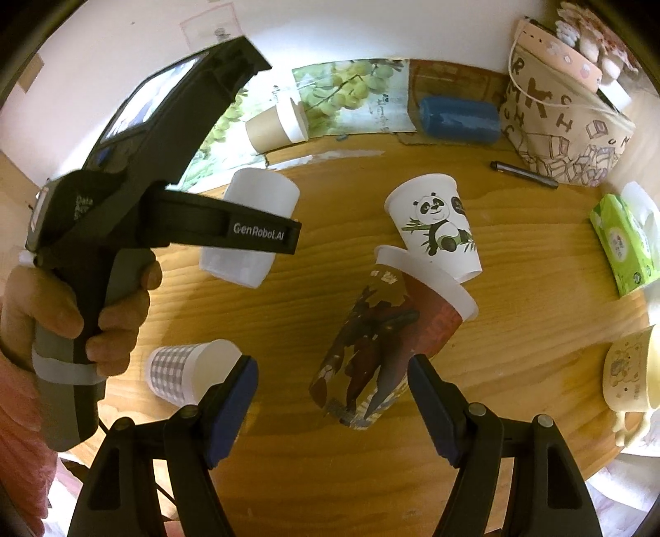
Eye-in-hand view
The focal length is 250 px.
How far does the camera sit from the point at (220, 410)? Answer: 76 millimetres
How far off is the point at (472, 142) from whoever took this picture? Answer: 267 millimetres
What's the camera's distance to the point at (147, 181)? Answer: 62 millimetres
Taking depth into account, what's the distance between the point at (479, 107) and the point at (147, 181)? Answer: 358 millimetres
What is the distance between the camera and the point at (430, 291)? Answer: 140 millimetres
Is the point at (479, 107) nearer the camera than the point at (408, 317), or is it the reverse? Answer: The point at (408, 317)
